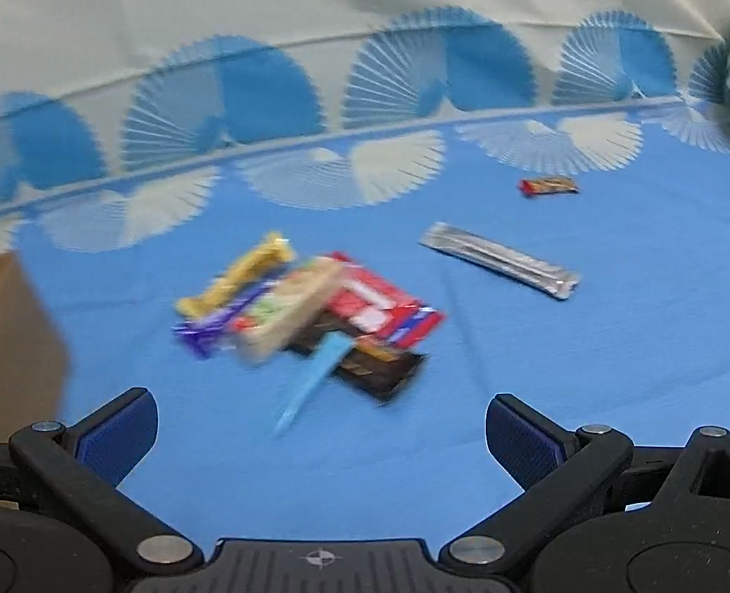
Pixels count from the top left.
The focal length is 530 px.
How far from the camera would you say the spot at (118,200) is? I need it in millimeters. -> The spot at (118,200) sits about 650mm away.
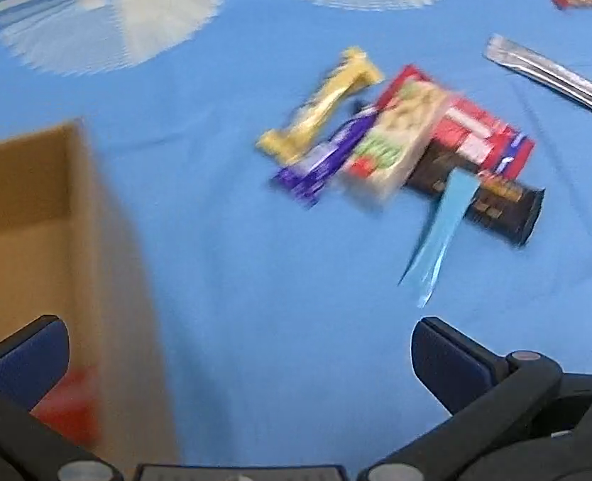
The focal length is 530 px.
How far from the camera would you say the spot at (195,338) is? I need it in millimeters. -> The spot at (195,338) sits about 366mm away.
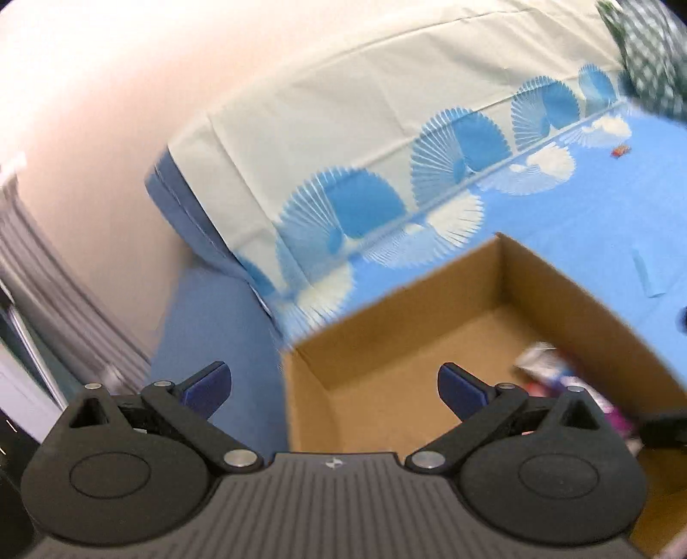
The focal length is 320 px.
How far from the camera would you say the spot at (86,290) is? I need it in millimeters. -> The spot at (86,290) sits about 708mm away.
